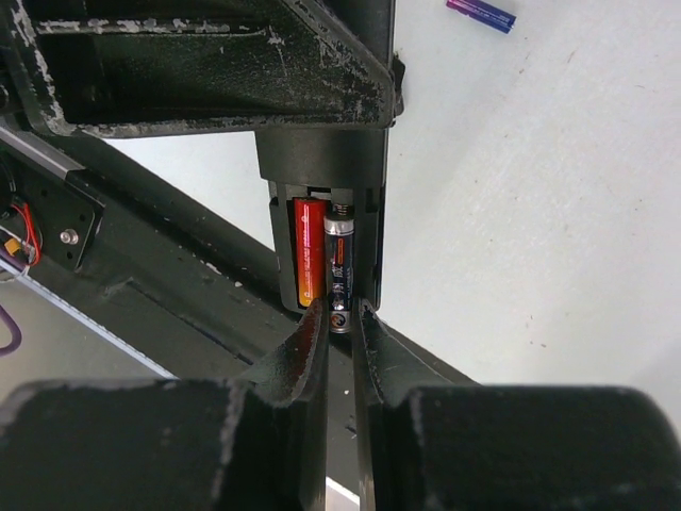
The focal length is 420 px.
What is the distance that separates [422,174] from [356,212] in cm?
17.8

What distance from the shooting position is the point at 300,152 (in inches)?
4.64

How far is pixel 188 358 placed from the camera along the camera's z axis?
37.8cm

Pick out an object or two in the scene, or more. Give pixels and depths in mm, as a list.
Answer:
- worktop (511, 202): 286 mm

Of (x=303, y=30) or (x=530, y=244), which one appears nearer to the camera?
(x=303, y=30)

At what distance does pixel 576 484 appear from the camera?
0.030 meters

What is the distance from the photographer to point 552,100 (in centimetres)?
26.2

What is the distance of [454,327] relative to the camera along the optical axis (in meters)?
0.321

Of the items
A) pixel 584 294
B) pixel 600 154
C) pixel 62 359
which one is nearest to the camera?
pixel 600 154

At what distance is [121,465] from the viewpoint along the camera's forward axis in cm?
3.1

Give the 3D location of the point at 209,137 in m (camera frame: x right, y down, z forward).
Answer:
(-0.105, -0.093, 0.319)

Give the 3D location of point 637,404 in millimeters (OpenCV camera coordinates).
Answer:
(24, 12, 34)

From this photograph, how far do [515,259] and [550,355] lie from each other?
0.081 meters

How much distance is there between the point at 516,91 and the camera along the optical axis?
0.869 ft

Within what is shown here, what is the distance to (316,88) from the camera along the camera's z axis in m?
0.101

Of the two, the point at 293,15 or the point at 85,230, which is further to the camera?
the point at 85,230

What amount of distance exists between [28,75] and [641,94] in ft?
0.994

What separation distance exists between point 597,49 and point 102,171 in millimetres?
383
